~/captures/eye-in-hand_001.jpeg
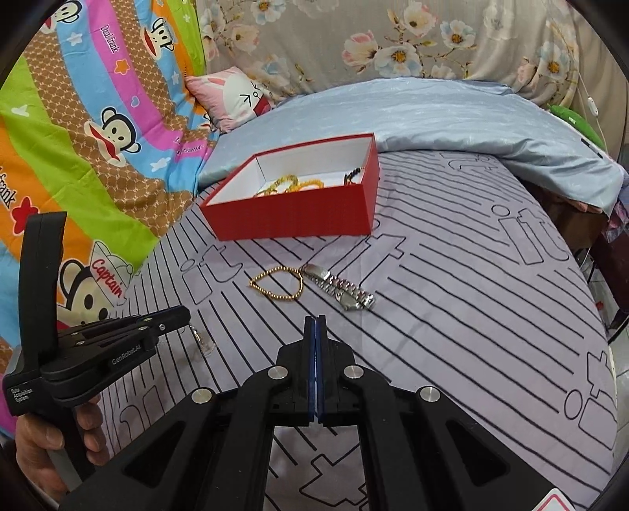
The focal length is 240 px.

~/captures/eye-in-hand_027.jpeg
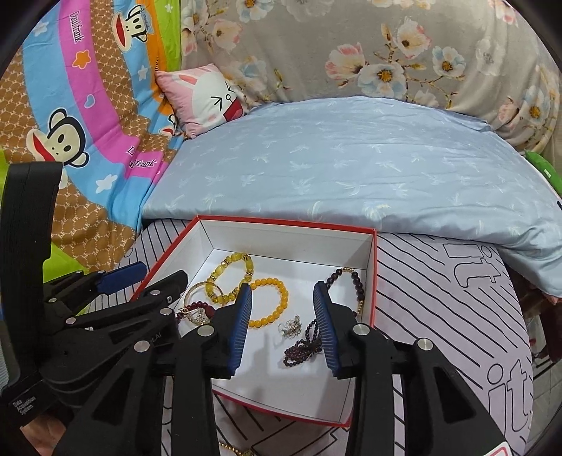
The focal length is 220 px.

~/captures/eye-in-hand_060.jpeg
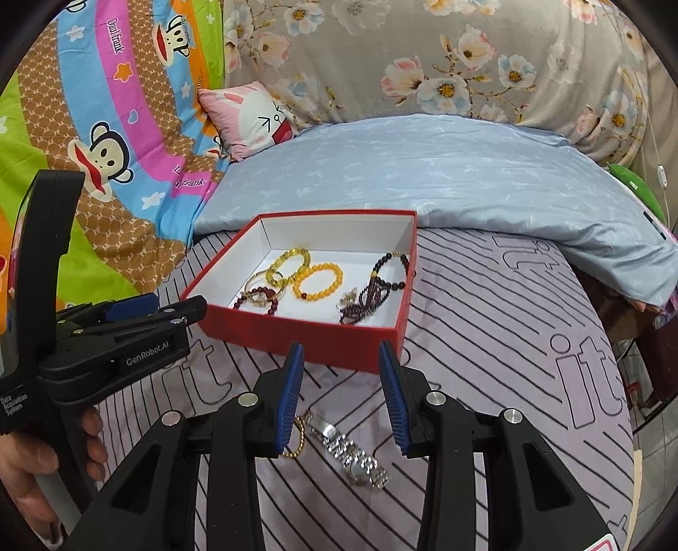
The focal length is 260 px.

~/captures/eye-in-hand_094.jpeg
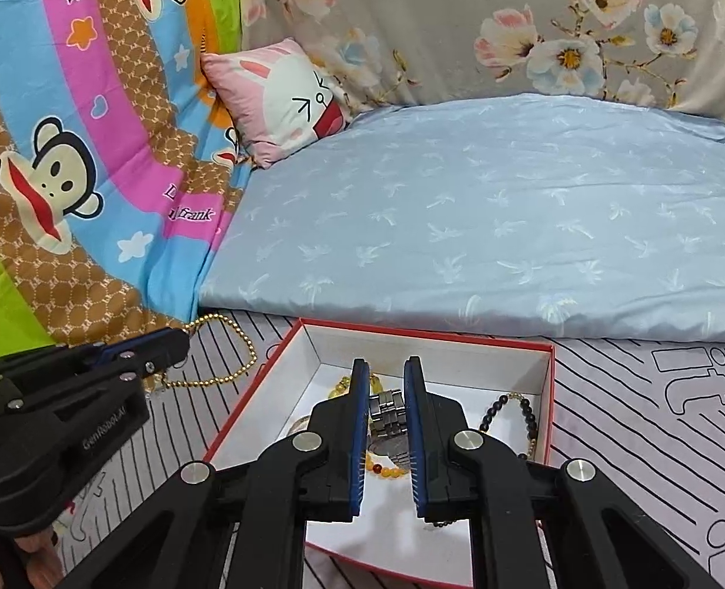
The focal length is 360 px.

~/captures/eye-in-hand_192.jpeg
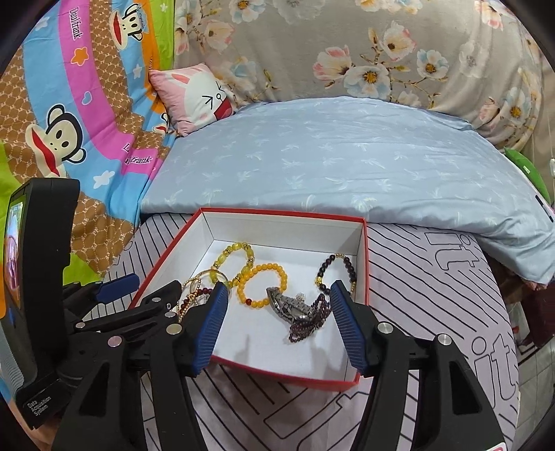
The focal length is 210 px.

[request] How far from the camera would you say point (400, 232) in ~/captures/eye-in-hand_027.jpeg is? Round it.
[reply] 28 centimeters
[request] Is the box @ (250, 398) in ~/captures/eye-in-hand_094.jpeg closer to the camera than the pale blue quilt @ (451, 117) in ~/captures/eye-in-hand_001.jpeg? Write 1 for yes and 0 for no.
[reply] 1
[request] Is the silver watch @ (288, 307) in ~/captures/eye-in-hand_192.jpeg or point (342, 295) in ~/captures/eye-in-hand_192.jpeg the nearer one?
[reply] point (342, 295) in ~/captures/eye-in-hand_192.jpeg
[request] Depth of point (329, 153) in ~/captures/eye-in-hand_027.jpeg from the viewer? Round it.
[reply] 44 centimeters
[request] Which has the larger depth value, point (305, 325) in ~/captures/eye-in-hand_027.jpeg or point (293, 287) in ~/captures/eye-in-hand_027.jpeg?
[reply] point (293, 287) in ~/captures/eye-in-hand_027.jpeg
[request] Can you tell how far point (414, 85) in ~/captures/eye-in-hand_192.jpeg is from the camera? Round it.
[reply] 66 centimeters
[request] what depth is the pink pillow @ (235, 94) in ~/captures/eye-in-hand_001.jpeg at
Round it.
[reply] 84 centimeters
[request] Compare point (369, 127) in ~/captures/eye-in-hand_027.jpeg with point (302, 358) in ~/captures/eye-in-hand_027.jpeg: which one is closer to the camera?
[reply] point (302, 358) in ~/captures/eye-in-hand_027.jpeg
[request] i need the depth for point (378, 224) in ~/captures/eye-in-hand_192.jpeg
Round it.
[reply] 31 centimeters
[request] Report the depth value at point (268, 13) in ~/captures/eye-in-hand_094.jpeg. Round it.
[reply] 82 centimeters
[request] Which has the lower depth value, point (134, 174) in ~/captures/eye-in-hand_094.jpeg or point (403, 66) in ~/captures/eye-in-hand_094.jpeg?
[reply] point (134, 174) in ~/captures/eye-in-hand_094.jpeg
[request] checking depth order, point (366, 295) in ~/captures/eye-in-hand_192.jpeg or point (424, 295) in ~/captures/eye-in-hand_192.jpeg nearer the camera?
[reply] point (366, 295) in ~/captures/eye-in-hand_192.jpeg
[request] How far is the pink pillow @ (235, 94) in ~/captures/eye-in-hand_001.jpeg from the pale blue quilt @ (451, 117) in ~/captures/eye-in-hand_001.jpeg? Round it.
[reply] 88 centimeters
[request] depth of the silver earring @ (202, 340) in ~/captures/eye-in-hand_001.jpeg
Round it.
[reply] 23 centimeters
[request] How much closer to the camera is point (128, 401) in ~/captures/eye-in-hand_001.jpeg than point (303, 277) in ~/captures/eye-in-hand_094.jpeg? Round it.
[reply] 26 centimeters
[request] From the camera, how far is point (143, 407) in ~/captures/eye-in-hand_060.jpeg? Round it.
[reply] 22 centimeters
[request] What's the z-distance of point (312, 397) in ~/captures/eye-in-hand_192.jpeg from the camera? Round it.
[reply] 16 centimeters
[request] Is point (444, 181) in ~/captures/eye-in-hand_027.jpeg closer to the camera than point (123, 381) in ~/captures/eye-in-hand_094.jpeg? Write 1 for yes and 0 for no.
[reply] 0
